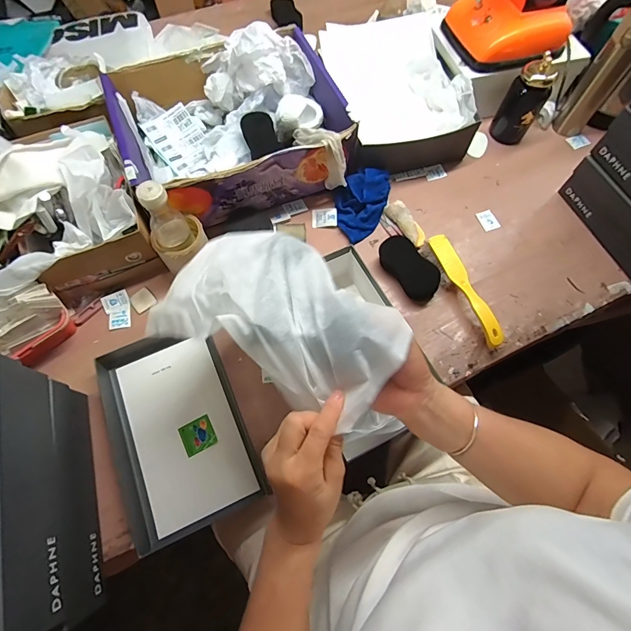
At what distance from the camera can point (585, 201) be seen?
718 millimetres

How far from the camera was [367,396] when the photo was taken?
0.32 metres

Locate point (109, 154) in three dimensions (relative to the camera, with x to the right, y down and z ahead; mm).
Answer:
(-361, -283, 640)

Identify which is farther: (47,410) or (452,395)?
(47,410)

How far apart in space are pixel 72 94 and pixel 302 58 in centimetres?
46.6

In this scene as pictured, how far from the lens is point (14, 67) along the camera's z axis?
776mm

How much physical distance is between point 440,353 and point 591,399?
3.117 feet

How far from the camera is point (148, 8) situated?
6.505 feet

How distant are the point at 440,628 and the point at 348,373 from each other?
0.18 meters

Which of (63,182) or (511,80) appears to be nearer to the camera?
(63,182)

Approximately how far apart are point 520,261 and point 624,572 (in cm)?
59.7

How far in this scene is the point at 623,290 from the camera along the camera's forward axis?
2.230 ft

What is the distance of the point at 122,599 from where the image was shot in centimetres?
99.0

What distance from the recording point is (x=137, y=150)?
672 mm

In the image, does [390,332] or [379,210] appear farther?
[379,210]

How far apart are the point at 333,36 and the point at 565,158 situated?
582mm

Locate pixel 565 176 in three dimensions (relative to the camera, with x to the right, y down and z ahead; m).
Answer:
(0.527, -0.294, 0.769)

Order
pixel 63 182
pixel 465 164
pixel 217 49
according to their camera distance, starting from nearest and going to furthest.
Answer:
pixel 63 182 → pixel 217 49 → pixel 465 164

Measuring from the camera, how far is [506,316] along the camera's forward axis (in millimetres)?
654

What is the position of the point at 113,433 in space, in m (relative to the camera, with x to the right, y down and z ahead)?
(-0.310, 0.181, 0.559)

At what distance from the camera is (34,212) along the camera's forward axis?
1.792 ft

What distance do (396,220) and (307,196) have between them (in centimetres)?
19.0

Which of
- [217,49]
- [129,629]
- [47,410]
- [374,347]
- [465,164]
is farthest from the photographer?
[129,629]
